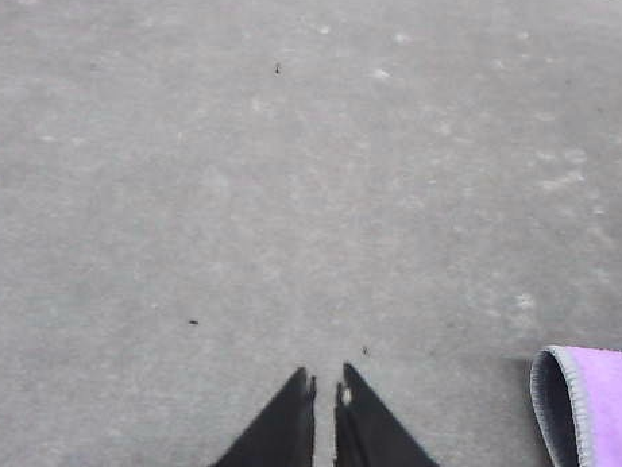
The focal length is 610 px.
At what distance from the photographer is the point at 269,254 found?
0.299 m

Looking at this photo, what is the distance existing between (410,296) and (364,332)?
0.111ft

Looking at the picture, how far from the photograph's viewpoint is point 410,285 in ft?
0.955

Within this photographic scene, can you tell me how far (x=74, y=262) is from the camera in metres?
0.282

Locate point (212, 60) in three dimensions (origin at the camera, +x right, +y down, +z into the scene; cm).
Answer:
(-7.3, -12.8, 45.7)

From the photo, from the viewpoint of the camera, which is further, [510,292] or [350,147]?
[350,147]

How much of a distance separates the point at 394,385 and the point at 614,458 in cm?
8.1

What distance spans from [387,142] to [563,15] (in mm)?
337

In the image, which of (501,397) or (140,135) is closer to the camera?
(501,397)

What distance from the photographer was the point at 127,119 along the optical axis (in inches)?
14.95

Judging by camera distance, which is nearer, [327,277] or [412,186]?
[327,277]

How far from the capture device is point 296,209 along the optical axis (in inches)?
12.91

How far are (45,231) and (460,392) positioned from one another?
204 mm

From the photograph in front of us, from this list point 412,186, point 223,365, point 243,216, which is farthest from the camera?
point 412,186

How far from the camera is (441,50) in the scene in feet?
1.676

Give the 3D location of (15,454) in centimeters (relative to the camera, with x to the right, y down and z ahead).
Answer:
(-10.0, 7.5, 21.0)

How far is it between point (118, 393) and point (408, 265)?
146mm

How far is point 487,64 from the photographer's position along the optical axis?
50.0 centimetres

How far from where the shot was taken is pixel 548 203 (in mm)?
355

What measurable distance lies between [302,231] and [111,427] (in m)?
0.135

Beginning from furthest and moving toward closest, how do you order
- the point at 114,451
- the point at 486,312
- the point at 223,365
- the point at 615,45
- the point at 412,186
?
the point at 615,45
the point at 412,186
the point at 486,312
the point at 223,365
the point at 114,451

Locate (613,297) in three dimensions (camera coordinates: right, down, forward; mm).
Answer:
(148, 31, 298)

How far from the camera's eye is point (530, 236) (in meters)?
0.329
